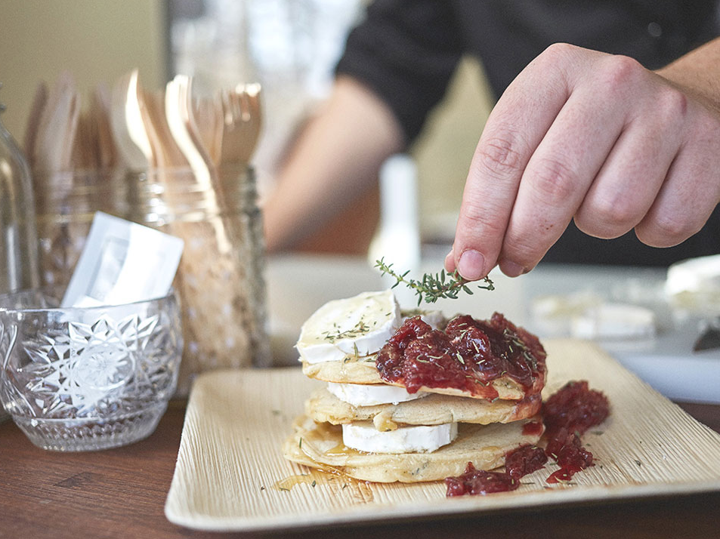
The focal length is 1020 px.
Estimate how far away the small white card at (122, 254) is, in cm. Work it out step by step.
Edges: (101, 211), (68, 308)
True size ≈ 4.6 cm
Size in pixels = √((101 − 68)² + (308 − 211)²) = 102 px
Distance = focal length × true size / size in pixels = 1020 × 4.6 / 102 = 46.0 cm
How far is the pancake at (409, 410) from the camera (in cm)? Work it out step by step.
Edges: (304, 406), (535, 414)
True size ≈ 9.1 cm
Size in pixels = √((535 − 304)² + (414 − 406)²) = 231 px
Distance = focal length × true size / size in pixels = 1020 × 9.1 / 231 = 40.2 cm
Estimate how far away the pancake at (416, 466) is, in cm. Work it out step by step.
Edges: (290, 435), (537, 441)
True size ≈ 9.7 cm
Size in pixels = √((537 − 290)² + (441 − 435)²) = 247 px
Distance = focal length × true size / size in pixels = 1020 × 9.7 / 247 = 40.1 cm
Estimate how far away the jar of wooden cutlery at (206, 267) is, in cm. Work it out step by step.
Edges: (148, 170), (185, 396)
True size ≈ 11.1 cm
Size in pixels = √((185 − 148)² + (396 − 170)²) = 229 px
Distance = focal length × true size / size in pixels = 1020 × 11.1 / 229 = 49.4 cm
